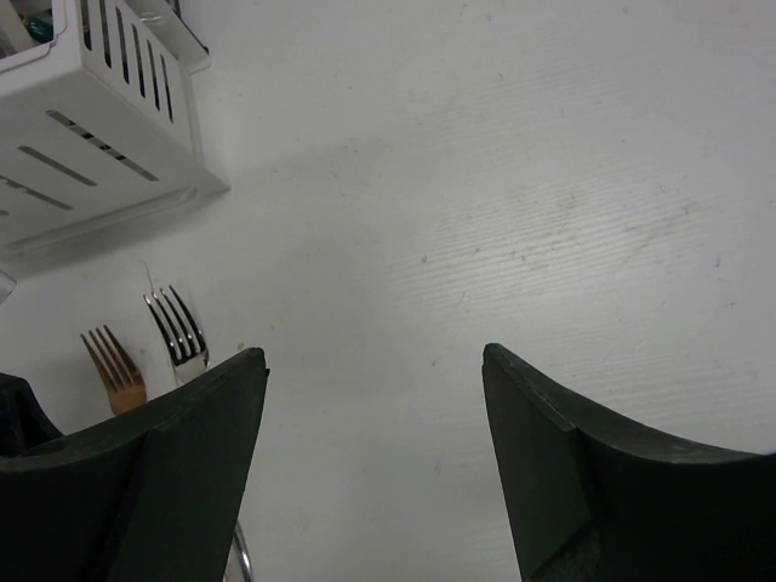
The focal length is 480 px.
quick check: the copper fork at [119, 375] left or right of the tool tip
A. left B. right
A
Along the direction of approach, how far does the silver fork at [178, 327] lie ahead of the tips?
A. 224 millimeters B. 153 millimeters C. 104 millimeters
C
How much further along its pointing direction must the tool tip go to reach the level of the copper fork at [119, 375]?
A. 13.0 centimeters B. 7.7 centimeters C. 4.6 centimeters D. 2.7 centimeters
B
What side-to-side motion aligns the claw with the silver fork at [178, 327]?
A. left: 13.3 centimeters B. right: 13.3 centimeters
A
